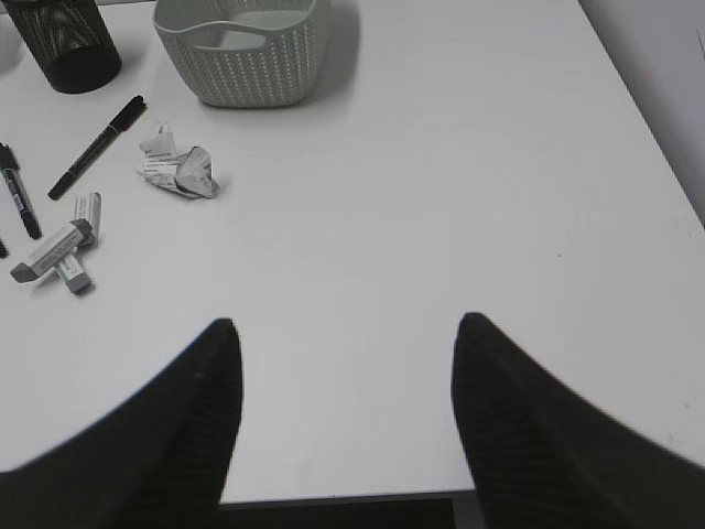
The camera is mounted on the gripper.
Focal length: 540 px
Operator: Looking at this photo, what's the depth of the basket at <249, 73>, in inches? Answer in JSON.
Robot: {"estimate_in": 19.3}
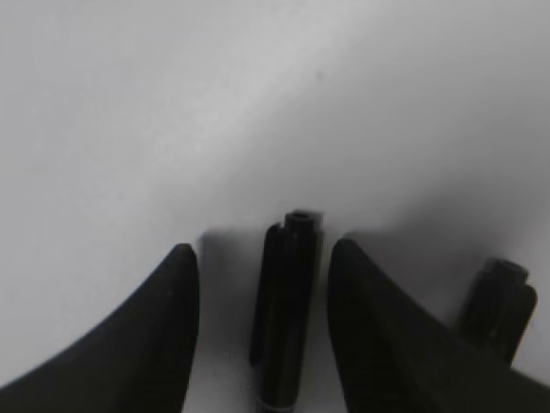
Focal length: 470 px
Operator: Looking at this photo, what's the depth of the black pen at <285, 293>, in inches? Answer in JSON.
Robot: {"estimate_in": 4.8}
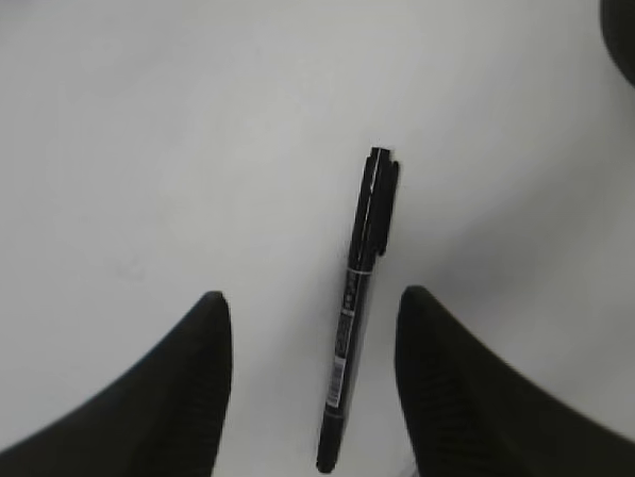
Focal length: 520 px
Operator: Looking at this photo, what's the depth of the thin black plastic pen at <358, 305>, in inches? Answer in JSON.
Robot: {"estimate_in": 8.2}
